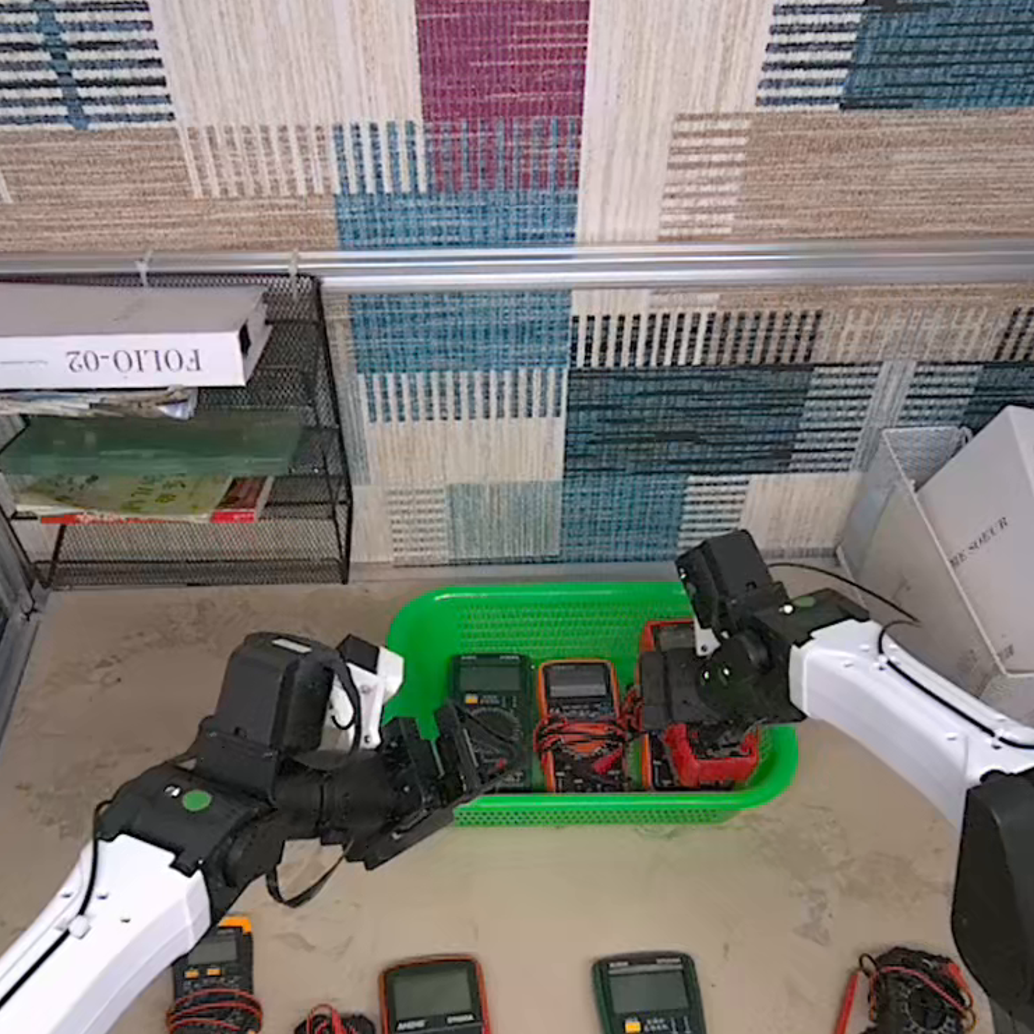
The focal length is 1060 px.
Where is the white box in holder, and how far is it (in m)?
(1005, 518), 0.983 m
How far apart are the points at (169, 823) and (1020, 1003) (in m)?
0.46
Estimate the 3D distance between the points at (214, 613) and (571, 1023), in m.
0.61
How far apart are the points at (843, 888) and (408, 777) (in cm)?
50.1
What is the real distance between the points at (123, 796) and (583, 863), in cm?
52.0
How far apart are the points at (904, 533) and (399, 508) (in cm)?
53.9
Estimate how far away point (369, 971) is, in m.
0.93
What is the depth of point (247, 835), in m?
0.56
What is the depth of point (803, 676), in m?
0.70
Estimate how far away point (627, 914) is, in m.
0.96
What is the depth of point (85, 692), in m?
1.14
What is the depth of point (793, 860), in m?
1.00
